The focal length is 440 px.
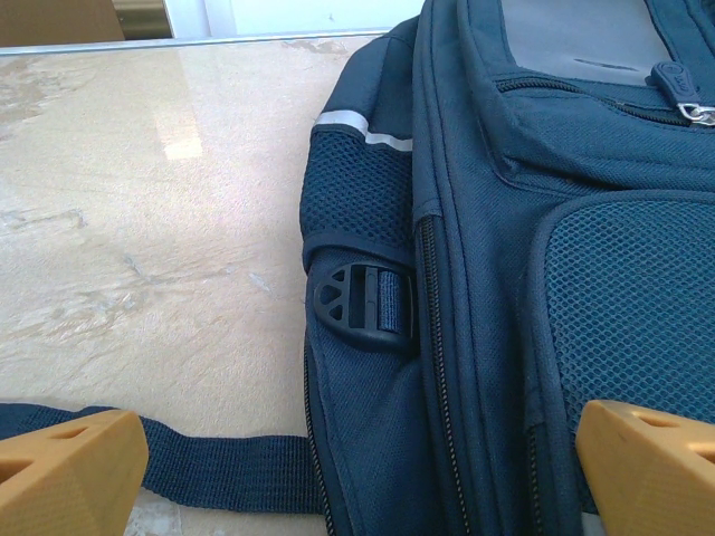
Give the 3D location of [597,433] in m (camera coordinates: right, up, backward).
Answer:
(0.050, -0.034, -0.087)

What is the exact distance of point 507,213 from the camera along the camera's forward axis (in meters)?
0.15

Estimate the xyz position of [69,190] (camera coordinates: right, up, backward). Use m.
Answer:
(-0.156, 0.041, -0.237)

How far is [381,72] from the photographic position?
23.7 centimetres

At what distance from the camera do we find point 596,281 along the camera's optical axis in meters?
0.12

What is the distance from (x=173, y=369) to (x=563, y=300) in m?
0.14

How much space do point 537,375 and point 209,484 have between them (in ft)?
0.35

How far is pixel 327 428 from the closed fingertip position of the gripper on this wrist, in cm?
3.6

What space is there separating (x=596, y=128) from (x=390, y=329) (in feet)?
0.34

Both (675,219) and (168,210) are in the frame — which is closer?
(675,219)

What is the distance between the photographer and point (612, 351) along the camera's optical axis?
4.30 inches

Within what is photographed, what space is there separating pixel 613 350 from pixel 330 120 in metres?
0.15

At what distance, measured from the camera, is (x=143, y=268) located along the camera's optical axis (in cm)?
20.4

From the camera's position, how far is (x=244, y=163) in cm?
25.6

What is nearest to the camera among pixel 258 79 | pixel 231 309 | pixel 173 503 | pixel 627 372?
pixel 627 372

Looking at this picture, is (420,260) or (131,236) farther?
(131,236)

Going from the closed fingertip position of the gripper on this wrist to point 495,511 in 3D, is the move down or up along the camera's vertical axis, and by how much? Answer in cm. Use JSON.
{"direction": "down", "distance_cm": 2.6}

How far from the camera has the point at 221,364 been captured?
0.569ft

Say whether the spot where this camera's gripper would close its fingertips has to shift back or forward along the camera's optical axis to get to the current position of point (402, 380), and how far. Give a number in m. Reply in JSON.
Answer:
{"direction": "forward", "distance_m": 0.047}

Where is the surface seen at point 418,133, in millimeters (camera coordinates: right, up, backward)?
(27, 54, -179)

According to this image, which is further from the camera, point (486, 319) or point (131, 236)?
point (131, 236)

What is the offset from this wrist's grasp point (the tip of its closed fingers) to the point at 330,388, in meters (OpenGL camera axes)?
(-0.008, -0.004, -0.043)

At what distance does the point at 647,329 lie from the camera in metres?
0.11

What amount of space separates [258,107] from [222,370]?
194mm

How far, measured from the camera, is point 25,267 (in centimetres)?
20.3

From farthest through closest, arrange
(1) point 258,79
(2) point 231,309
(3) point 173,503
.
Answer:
1. (1) point 258,79
2. (2) point 231,309
3. (3) point 173,503

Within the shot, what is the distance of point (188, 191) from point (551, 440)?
212mm
